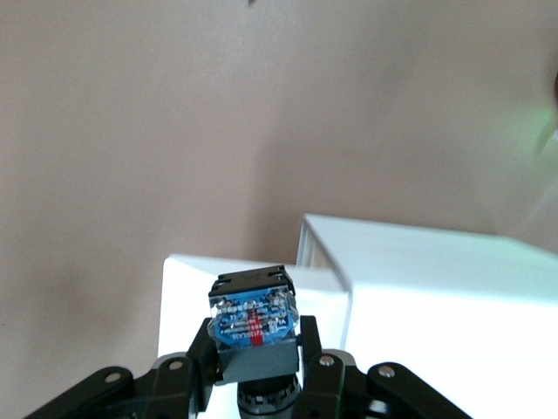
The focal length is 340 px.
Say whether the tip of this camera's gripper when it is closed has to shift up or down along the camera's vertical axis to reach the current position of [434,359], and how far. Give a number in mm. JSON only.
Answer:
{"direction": "down", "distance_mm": 64}

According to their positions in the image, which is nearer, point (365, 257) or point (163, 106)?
point (365, 257)

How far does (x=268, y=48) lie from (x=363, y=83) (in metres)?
0.15

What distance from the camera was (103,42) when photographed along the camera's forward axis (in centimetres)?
46.4

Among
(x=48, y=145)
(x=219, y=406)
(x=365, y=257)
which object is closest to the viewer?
(x=219, y=406)

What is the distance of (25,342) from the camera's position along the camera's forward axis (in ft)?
1.82

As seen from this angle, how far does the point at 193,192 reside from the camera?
521mm

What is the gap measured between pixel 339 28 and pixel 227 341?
0.48 m

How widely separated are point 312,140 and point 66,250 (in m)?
0.42

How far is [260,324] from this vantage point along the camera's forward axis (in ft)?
0.47

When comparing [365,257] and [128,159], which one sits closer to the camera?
[365,257]

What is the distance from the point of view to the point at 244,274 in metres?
0.17

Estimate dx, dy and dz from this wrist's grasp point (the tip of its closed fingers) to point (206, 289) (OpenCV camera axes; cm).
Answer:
(-6.0, 1.5, 15.6)

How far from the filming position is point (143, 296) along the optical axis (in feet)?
1.81

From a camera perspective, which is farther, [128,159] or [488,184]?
[488,184]

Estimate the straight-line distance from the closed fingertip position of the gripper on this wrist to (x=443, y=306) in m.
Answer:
0.18

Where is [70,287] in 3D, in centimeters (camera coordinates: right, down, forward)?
(-34.0, 12.4, 53.9)

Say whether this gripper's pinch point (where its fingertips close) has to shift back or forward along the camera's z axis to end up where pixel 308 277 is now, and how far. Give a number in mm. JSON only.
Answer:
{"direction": "forward", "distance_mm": 127}

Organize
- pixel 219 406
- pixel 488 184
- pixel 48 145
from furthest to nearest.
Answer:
pixel 488 184 > pixel 48 145 > pixel 219 406

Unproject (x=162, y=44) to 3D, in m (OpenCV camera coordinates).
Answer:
(-0.167, -0.233, 0.471)

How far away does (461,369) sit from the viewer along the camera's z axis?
28.5cm

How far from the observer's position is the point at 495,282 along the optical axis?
1.029 ft

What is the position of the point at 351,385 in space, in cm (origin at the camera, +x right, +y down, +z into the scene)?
(2.3, 5.7, 11.0)

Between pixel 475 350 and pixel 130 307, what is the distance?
49.7cm

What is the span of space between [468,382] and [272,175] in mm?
357

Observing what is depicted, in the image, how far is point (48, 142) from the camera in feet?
1.60

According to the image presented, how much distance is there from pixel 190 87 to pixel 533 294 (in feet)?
1.56
